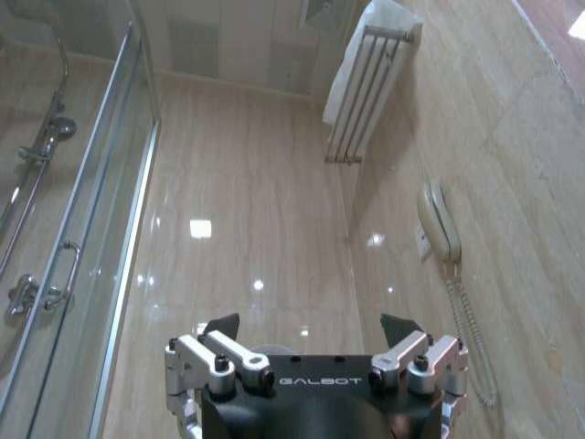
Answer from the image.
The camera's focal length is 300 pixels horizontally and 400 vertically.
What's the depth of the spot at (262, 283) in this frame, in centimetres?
148.0 cm
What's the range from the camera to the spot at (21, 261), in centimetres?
125.1 cm
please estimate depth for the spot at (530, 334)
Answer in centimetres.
65.4 cm
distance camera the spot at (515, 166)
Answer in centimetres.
71.0 cm
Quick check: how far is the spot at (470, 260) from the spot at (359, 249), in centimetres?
74.3 cm
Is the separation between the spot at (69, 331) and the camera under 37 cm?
Nope
